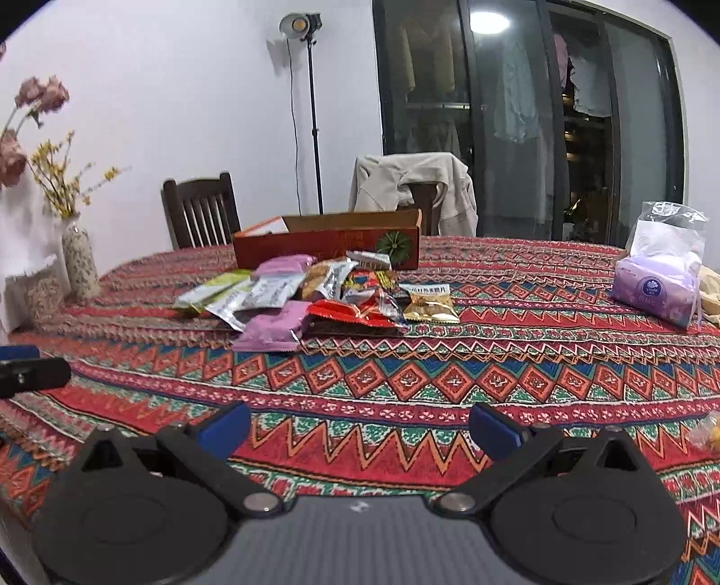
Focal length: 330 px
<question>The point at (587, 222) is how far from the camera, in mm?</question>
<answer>2880 mm</answer>
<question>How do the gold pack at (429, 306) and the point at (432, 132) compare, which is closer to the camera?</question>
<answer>The gold pack at (429, 306)</answer>
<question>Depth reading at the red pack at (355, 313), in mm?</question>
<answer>335 mm</answer>
